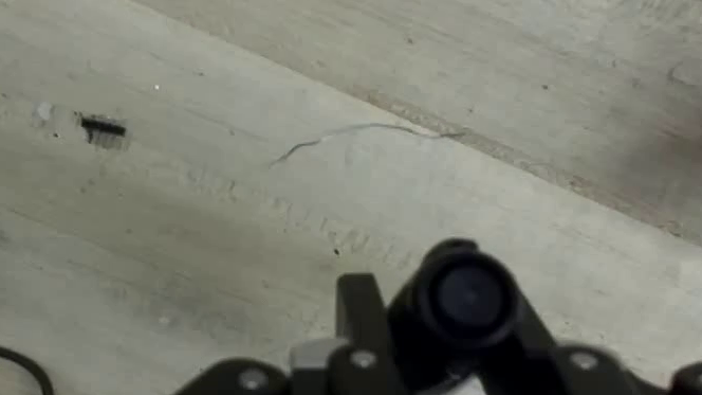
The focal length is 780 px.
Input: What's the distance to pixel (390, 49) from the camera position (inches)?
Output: Maybe 10.3in.
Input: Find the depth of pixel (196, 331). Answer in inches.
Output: About 12.0in.
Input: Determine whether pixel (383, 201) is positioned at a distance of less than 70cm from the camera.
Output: yep
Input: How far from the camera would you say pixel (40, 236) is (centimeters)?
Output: That's 28.6cm.
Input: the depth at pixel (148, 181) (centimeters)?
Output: The depth is 27.8cm.
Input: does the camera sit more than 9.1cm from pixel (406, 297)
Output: yep
